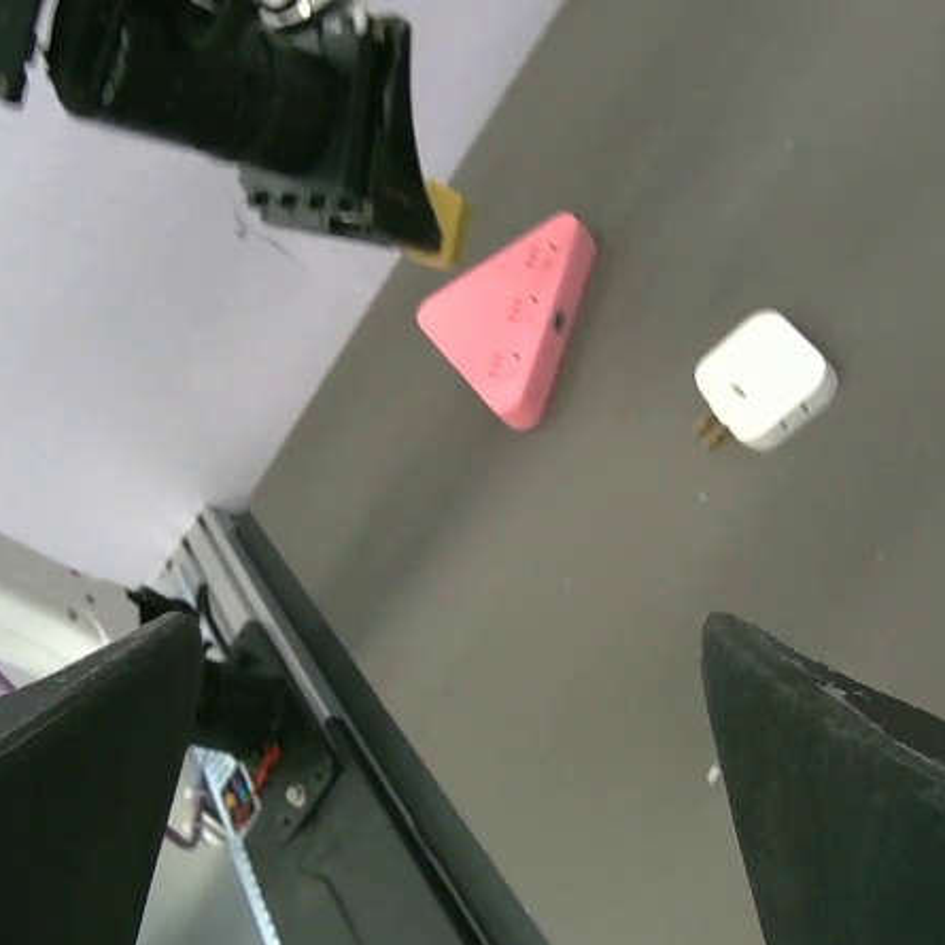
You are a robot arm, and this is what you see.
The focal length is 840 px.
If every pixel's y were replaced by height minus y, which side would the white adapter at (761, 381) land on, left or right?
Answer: Right.
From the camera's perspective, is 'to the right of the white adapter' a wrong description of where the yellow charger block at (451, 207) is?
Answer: Yes.
